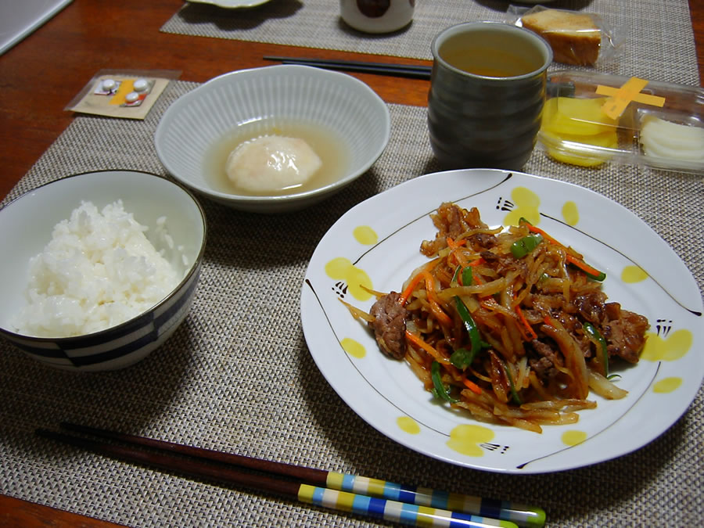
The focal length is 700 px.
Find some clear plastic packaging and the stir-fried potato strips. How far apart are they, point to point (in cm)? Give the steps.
Clear plastic packaging: at (570, 34), depth ≈ 54.1 cm
Stir-fried potato strips: at (505, 323), depth ≈ 35.1 cm
Gap across the image ≈ 22.8 cm
Depth gap = 54.1 - 35.1 = 19.0 cm
Total distance = sqrt(gap across the image^2 + depth gap^2) = sqrt(22.8^2 + 19.0^2) = 29.7 cm
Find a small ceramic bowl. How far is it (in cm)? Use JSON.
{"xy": [271, 112], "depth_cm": 50.4}
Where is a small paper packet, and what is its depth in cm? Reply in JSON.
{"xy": [123, 93], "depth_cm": 54.2}
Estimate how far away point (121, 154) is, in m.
0.500
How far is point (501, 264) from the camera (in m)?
0.371
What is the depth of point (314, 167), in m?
0.463
